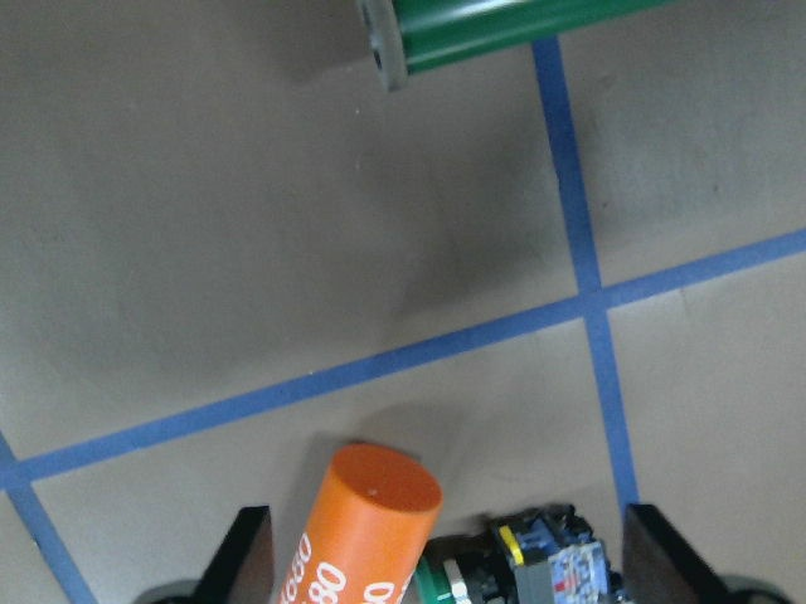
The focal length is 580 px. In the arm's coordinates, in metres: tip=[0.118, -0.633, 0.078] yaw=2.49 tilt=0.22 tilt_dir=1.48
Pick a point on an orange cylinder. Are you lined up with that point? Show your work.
Orange cylinder: pixel (379, 502)
Going straight down, the gripper lands at: (413, 389)
Error right in the image ~ -0.017 m
Error up in the image ~ -0.023 m
Image right, in the arm's axes = (cos(yaw), sin(yaw)) = (cos(2.49), sin(2.49)) = (-0.795, 0.606)
Image up, in the arm's axes = (-sin(yaw), cos(yaw)) = (-0.606, -0.795)
Move = error right * image right + error up * image up = -0.017 * (-0.795, 0.606) + (-0.023) * (-0.606, -0.795) = (0.027, 0.008) m
Target = tip + move = (0.118, -0.633) + (0.027, 0.008) = (0.145, -0.625) m
Length of the move = sqrt(0.027**2 + 0.008**2) = 0.028 m
Lined up (within 0.02 m)? 0.028 >= 0.02, so no
